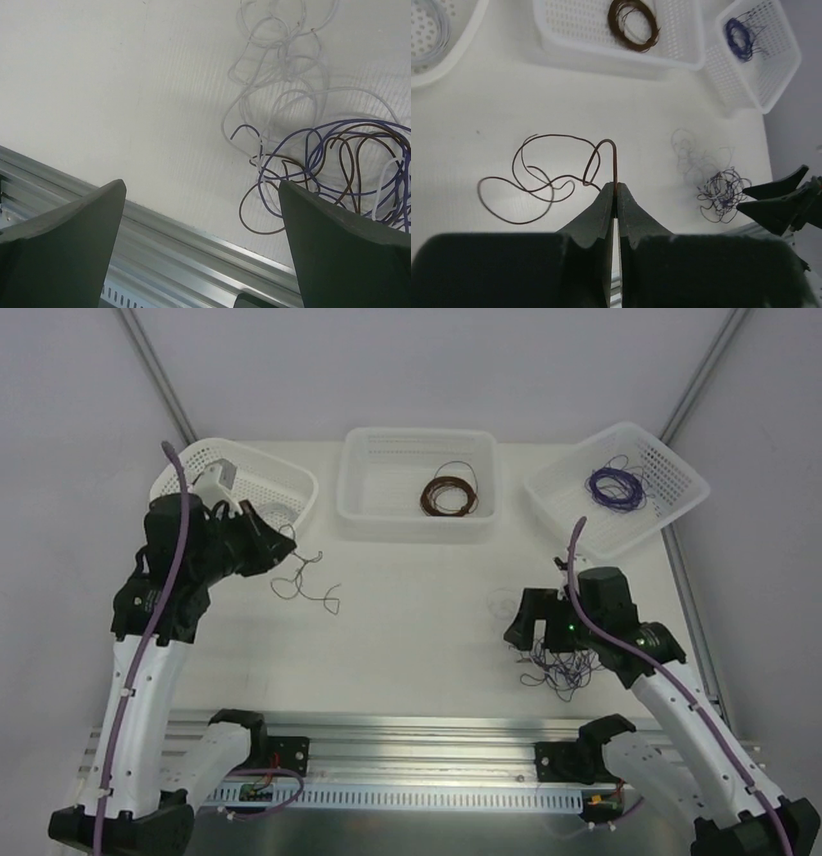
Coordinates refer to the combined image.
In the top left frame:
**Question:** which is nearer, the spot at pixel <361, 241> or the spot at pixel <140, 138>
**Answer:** the spot at pixel <361, 241>

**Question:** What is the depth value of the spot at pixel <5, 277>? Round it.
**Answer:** about 2 in

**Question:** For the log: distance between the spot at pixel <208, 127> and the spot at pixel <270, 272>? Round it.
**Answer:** about 7 in

